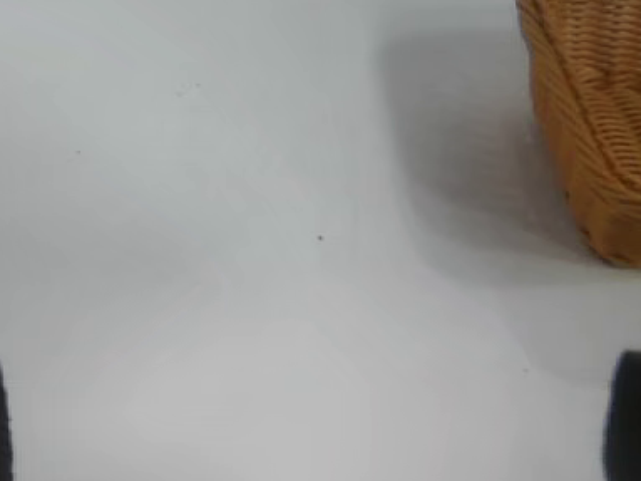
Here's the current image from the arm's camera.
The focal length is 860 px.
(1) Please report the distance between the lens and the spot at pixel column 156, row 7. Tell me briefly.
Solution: About 58.0cm from the camera.
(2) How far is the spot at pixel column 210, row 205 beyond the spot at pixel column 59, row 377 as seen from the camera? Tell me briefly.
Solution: by 7.4cm
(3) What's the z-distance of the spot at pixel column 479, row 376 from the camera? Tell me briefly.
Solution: 42.0cm from the camera.
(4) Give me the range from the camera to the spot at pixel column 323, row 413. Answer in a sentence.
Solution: That's 40.1cm.
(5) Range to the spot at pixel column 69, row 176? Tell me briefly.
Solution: 48.1cm from the camera.
